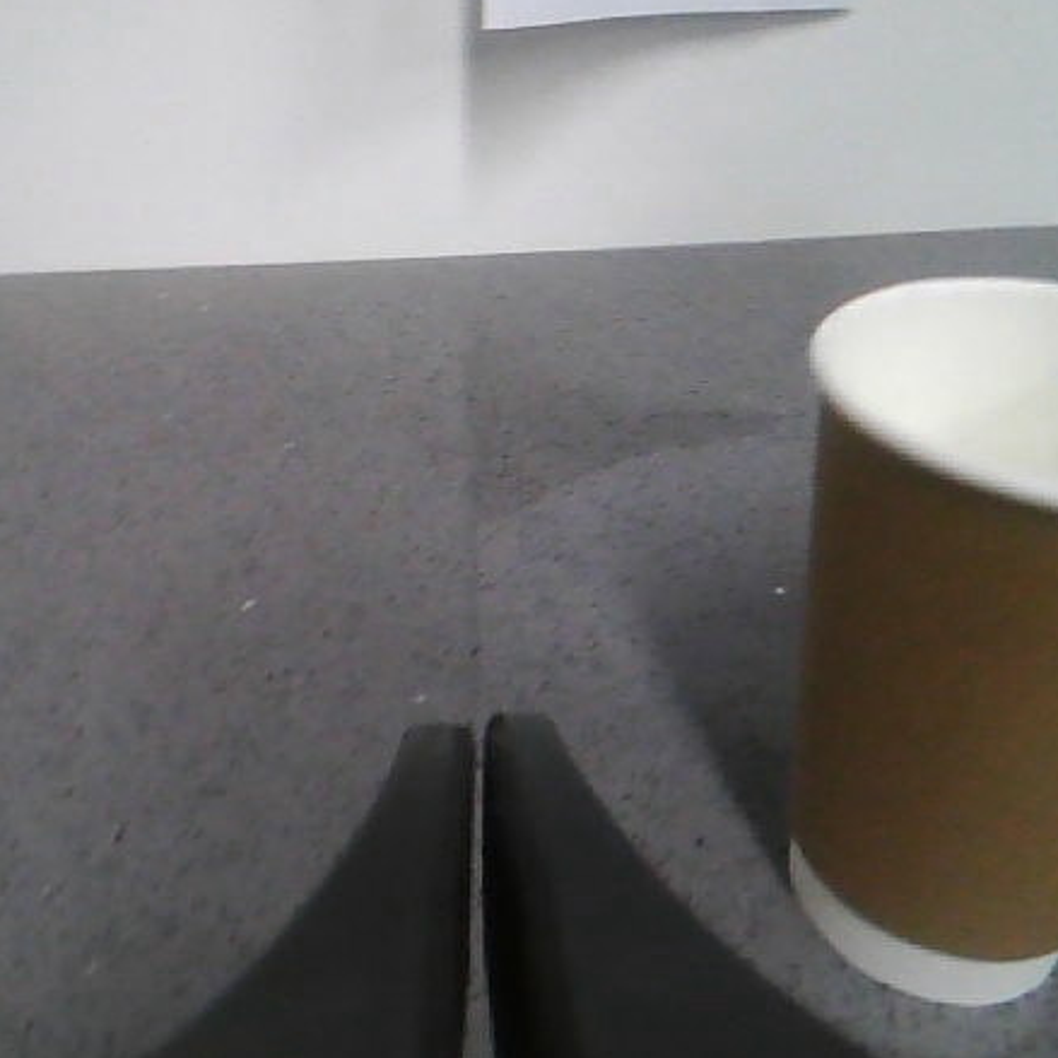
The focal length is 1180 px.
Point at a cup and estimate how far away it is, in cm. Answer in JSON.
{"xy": [1039, 584], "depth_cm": 18.0}
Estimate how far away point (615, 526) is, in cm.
38.7
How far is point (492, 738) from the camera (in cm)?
11.1
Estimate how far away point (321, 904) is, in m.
0.082
